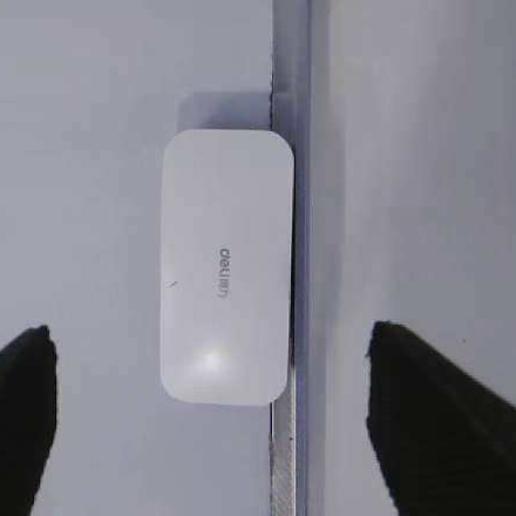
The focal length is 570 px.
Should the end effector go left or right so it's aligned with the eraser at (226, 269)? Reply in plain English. right
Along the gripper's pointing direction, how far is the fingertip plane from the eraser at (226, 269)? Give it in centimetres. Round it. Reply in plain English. It's 14 centimeters.
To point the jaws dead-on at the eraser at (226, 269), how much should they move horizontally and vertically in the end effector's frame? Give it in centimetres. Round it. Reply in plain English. It's 1 centimeter right and 5 centimeters down.
